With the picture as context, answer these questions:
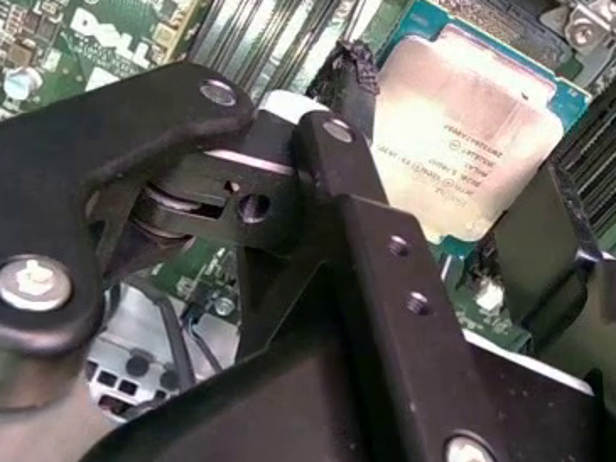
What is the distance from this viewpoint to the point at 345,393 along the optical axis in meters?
0.073

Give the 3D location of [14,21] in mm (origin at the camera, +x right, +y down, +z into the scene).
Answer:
(-93, -67, 222)

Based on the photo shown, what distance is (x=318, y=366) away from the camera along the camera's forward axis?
0.074 metres

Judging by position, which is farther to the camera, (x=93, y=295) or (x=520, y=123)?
(x=520, y=123)

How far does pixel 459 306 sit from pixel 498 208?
0.124 m

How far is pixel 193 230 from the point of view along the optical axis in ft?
0.350

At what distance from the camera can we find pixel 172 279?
28.1cm

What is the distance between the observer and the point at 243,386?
0.069 m

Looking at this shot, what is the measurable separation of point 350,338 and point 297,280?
20mm

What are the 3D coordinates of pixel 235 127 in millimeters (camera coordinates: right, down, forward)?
(-11, -16, 104)

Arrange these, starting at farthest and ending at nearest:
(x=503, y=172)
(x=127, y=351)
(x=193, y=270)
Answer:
1. (x=127, y=351)
2. (x=193, y=270)
3. (x=503, y=172)

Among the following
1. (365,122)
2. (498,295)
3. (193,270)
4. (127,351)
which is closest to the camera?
(365,122)

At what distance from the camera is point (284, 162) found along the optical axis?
10.8cm

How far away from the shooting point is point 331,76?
140mm

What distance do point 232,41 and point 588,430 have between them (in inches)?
6.59

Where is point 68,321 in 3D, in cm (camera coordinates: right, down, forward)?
(-2.1, 0.8, 6.4)

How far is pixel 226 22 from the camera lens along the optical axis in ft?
0.692

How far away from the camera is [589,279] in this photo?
0.390 ft

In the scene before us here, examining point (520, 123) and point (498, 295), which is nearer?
point (520, 123)

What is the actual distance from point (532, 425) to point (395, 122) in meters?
0.078

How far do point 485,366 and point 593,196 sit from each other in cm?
16.6

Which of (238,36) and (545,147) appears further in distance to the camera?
(238,36)
